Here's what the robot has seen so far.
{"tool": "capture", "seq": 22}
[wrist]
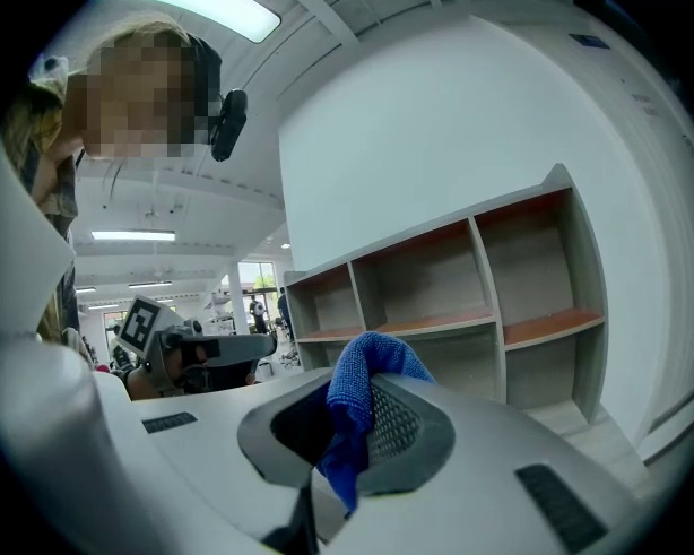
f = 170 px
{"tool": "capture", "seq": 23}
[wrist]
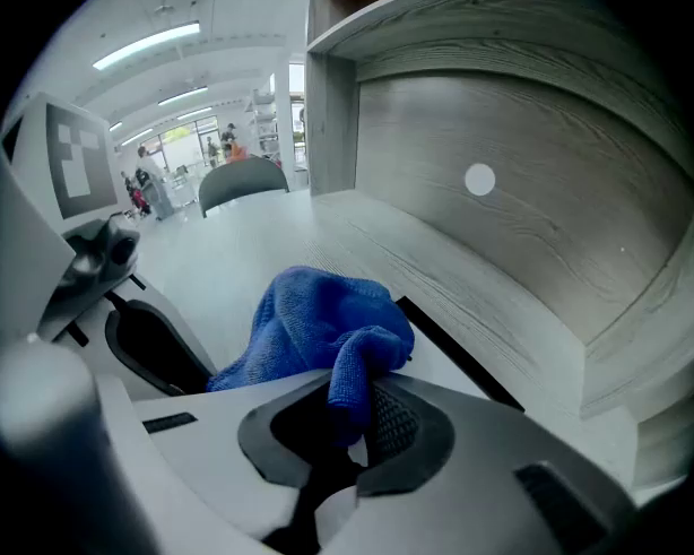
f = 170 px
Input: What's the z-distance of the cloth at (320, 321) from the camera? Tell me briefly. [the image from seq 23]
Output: Its depth is about 4.7 inches.
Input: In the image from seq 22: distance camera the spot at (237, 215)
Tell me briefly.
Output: It's roughly 92.3 inches from the lens.
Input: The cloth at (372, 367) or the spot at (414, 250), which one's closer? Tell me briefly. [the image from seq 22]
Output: The cloth at (372, 367) is closer to the camera.
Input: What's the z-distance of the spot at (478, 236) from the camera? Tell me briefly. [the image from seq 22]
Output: 10.9 inches, roughly.
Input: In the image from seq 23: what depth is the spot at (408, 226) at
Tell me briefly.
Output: It's about 11.9 inches away.
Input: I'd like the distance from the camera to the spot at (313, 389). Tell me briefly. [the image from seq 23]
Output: About 3.1 inches.
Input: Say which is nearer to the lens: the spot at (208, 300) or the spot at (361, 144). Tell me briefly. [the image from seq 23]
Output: The spot at (208, 300), by the look of it.
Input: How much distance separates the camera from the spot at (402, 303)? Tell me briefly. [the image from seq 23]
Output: It's about 7.0 inches away.
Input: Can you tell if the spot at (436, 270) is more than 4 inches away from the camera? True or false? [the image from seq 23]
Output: true
